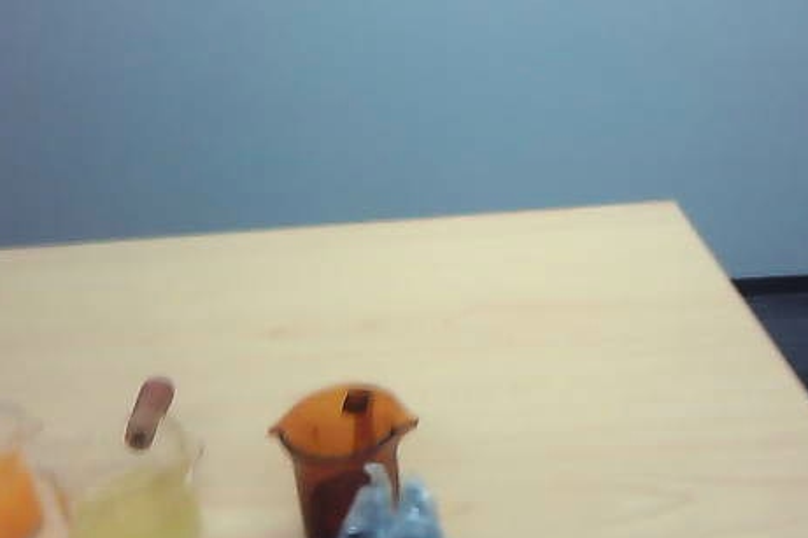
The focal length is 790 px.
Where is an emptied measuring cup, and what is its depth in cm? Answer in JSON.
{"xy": [346, 428], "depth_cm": 41.2}
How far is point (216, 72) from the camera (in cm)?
178.2
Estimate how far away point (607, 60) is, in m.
1.88
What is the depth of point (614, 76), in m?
1.89
